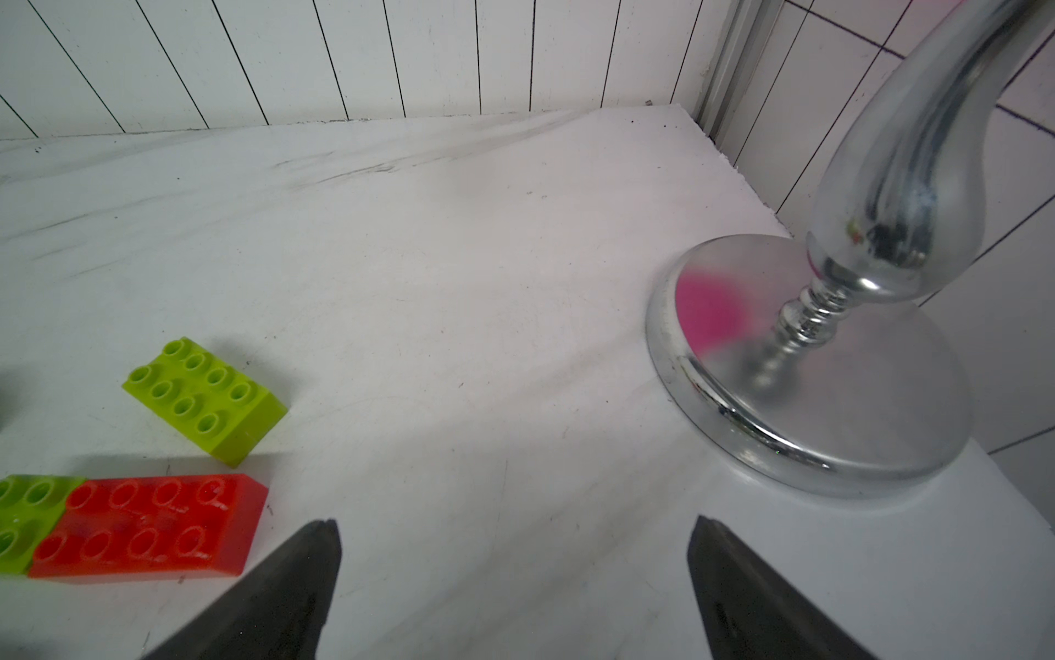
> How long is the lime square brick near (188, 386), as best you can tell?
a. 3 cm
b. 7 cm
b
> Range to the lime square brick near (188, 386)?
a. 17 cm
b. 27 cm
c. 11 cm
a
